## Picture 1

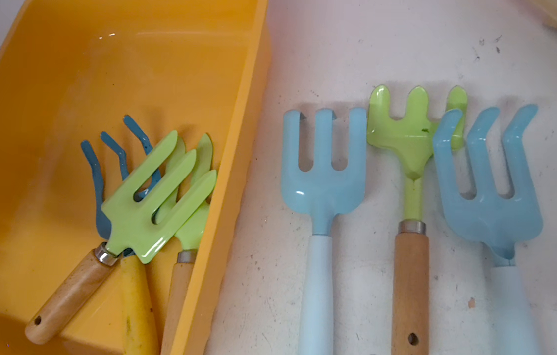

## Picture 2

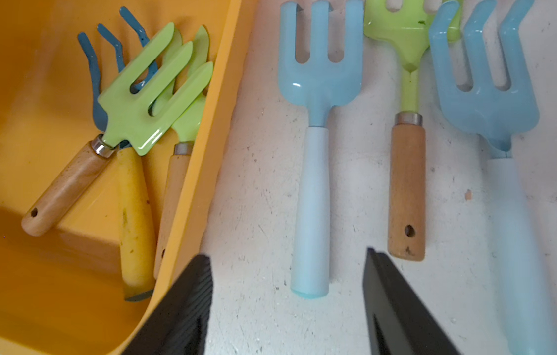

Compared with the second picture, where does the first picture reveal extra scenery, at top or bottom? top
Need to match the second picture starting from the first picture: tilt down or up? down
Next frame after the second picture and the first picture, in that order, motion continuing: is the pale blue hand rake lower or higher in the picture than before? lower
